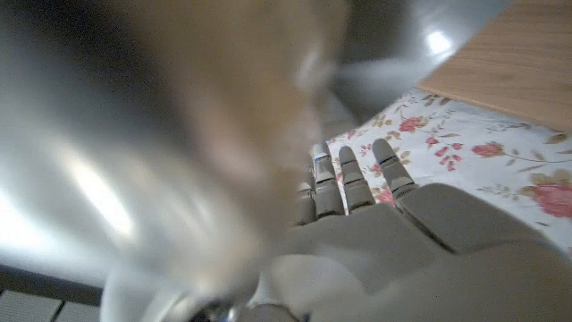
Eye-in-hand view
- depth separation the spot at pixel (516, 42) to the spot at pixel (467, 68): 0.094 m
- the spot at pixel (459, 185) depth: 0.392 m
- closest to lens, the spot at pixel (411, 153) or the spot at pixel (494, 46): the spot at pixel (494, 46)
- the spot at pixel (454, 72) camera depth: 0.416 m
